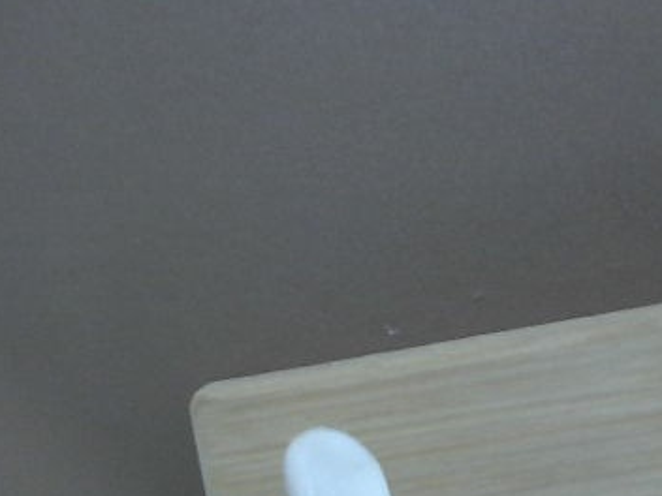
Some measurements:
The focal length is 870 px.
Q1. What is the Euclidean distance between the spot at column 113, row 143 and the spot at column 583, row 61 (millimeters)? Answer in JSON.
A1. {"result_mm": 111}

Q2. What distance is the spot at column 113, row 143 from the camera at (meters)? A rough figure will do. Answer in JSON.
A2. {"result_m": 0.21}

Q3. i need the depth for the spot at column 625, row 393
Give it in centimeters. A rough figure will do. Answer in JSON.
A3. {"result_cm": 18}

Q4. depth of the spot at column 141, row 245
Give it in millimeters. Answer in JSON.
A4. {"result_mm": 208}

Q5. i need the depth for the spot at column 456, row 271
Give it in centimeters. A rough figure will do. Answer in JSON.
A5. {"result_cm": 20}

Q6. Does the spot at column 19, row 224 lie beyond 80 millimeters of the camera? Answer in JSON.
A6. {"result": true}

